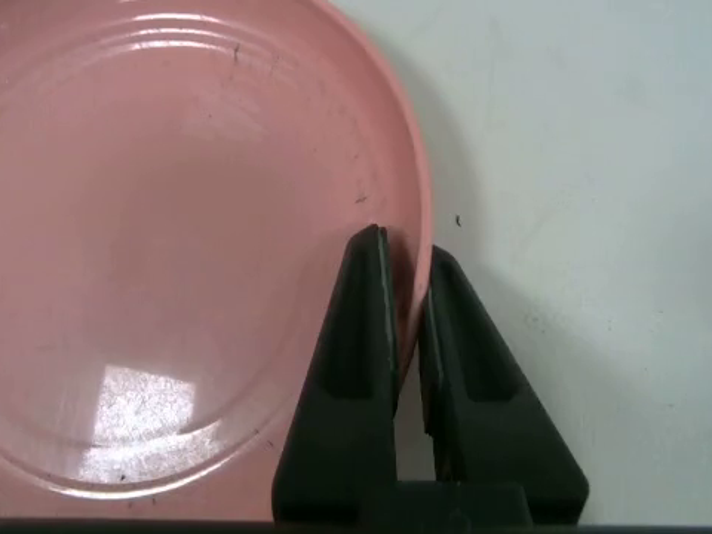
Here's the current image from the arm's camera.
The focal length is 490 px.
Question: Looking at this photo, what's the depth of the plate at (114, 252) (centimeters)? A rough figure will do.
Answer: 15 cm.

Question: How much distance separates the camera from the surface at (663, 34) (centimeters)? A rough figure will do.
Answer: 15 cm.

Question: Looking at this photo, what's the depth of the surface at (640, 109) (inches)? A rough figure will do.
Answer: 6 in.

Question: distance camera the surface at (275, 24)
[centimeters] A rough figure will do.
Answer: 15 cm.

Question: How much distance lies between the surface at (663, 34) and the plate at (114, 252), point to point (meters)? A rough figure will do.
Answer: 0.18 m.

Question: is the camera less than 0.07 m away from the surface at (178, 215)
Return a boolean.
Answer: False

